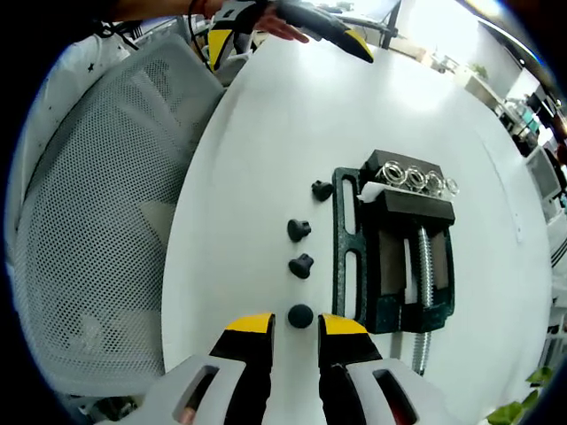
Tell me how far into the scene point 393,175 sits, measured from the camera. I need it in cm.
About 12.9 centimeters
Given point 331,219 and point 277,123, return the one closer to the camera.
Point 331,219
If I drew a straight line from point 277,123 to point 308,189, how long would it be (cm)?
About 10.3 centimeters
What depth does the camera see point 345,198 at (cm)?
About 17.2 centimeters
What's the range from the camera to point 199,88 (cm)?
About 20.7 centimeters
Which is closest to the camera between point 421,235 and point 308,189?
Point 421,235
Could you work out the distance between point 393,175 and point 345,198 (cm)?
About 5.4 centimeters
